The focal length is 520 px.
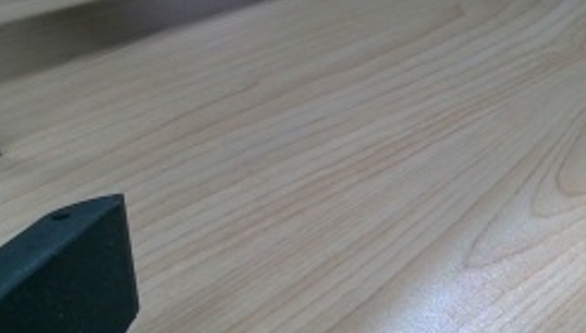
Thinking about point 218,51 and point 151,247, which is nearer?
point 151,247

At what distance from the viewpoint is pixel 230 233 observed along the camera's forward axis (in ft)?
0.734

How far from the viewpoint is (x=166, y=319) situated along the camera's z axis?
0.620ft

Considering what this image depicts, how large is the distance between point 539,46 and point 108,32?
0.325 m

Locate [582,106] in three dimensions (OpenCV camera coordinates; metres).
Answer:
(0.165, -0.034, 0.284)

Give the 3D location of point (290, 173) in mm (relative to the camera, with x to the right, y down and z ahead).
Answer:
(-1, 4, 255)

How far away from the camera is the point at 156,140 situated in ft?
0.948

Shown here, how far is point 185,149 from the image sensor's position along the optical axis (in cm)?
27.9

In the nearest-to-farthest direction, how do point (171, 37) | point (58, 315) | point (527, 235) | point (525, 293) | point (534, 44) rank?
point (58, 315), point (525, 293), point (527, 235), point (534, 44), point (171, 37)

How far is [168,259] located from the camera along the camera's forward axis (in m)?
0.214

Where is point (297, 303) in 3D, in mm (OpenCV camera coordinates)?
(2, 50, 190)

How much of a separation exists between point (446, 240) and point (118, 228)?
0.152 meters

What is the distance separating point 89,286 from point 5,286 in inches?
0.66

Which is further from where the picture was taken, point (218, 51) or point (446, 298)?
point (218, 51)

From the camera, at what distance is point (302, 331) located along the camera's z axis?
0.180 meters

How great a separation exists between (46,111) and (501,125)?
0.875 feet

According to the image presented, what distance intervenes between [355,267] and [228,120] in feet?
0.432

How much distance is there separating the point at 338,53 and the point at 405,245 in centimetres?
19.0

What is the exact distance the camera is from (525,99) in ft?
0.967

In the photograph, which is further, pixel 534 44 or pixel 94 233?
pixel 534 44

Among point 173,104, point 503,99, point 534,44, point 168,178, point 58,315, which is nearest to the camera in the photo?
point 58,315

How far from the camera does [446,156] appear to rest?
0.256 meters

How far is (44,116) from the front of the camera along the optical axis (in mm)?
320
